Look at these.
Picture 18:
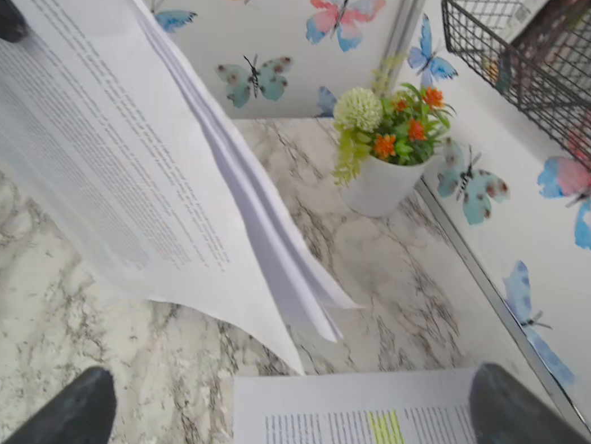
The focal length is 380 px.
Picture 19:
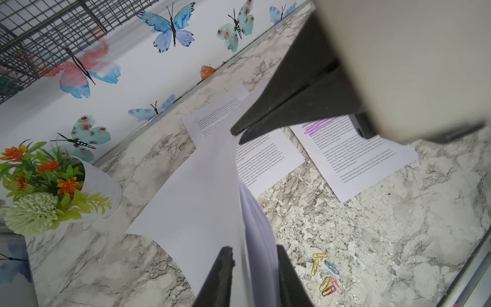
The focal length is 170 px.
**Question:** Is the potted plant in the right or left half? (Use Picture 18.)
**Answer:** Right.

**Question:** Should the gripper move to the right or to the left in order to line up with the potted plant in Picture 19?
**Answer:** Left.

